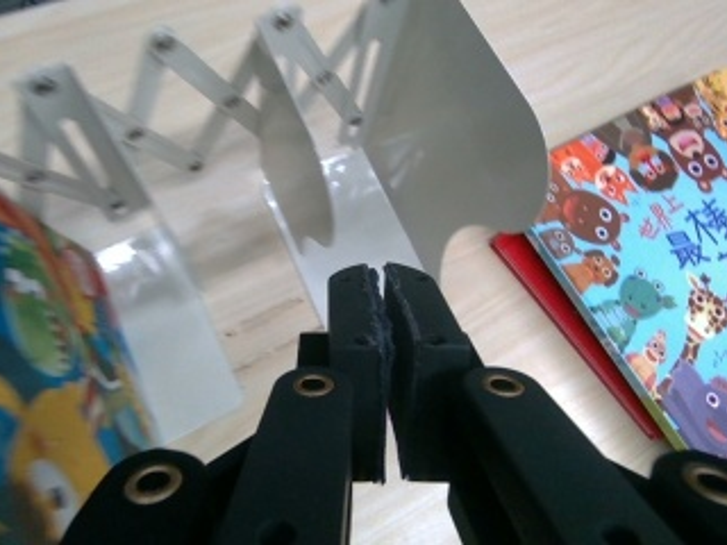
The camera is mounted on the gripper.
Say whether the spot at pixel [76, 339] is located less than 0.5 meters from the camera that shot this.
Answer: yes
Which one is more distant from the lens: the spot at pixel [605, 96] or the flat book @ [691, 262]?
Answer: spot at pixel [605, 96]
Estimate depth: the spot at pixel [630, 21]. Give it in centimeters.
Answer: 49.0
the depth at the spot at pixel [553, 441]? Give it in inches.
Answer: 2.4
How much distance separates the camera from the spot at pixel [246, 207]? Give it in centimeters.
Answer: 35.5
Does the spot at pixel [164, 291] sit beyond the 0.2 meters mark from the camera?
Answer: yes
